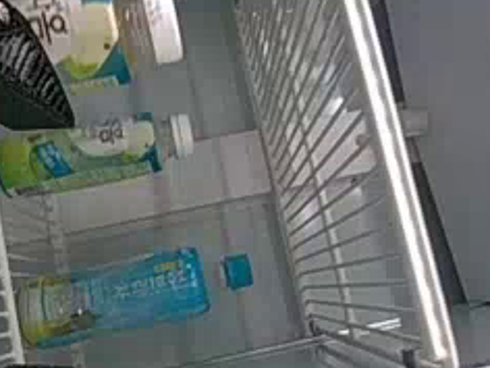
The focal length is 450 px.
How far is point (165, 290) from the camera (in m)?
0.390
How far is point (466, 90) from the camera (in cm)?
47.1
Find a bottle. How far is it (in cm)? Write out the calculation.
Pixel: (106, 152)
Opposite edges: (88, 127), (98, 182)
Size in the image = sqrt((98 - 88)^2 + (182 - 127)^2) = 56 px
Real size: about 5.1 cm
Distance from the camera = focal length * real size / size in the image = 450 * 5.1 / 56 = 41.0 cm
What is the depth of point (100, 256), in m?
0.556
